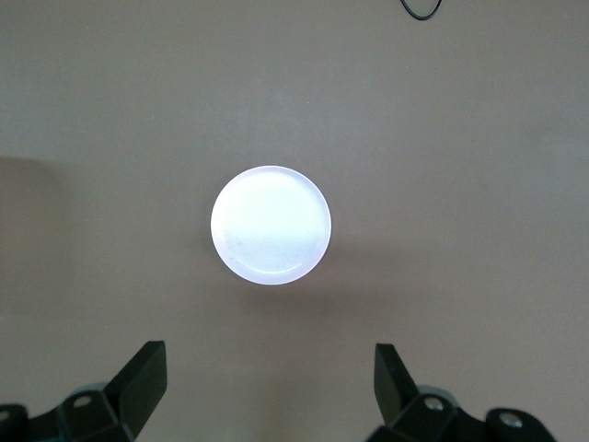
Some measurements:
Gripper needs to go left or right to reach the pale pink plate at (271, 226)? Left, that's it.
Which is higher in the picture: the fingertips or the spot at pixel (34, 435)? In the picture, the fingertips appear higher than the spot at pixel (34, 435).
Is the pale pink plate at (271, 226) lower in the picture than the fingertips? No.
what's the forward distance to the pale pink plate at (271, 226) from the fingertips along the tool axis About 40.4 cm.
